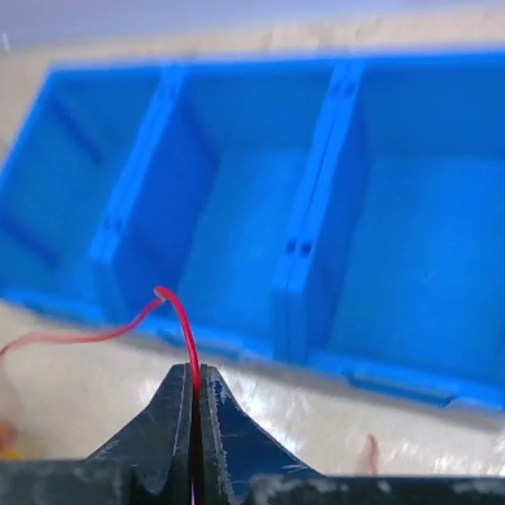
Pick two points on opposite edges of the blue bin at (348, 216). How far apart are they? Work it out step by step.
Actual span ≈ 23.9 cm
Edges: (251, 357), (288, 62)
Apparent span = sqrt((288 - 251)^2 + (357 - 62)^2) = 297 px
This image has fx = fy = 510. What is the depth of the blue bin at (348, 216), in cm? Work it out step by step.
Depth = focal length * actual span / apparent span = 510 * 23.9 / 297 = 41.0 cm
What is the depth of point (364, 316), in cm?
42.1
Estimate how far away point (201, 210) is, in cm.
51.2
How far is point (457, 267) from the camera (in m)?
0.410
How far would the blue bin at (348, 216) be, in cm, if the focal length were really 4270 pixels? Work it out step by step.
Depth = focal length * actual span / apparent span = 4270 * 23.9 / 297 = 343.6 cm
